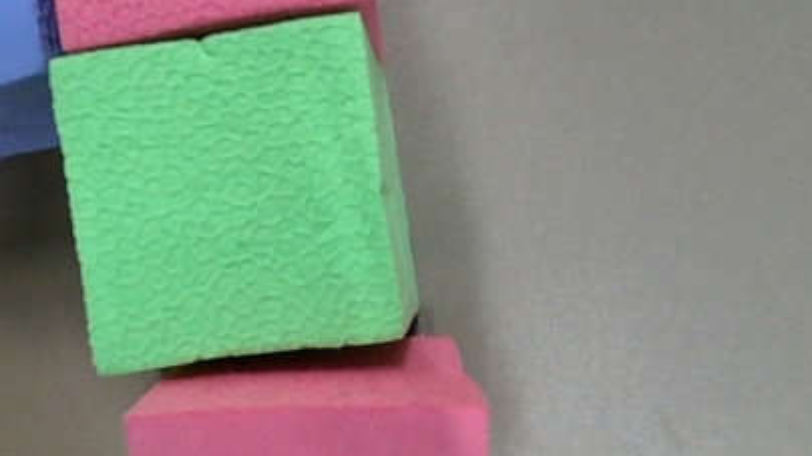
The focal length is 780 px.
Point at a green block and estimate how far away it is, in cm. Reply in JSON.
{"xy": [234, 177], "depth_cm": 14.2}
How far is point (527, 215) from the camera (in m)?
0.199
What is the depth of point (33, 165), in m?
0.205
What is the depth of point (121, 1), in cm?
14.2
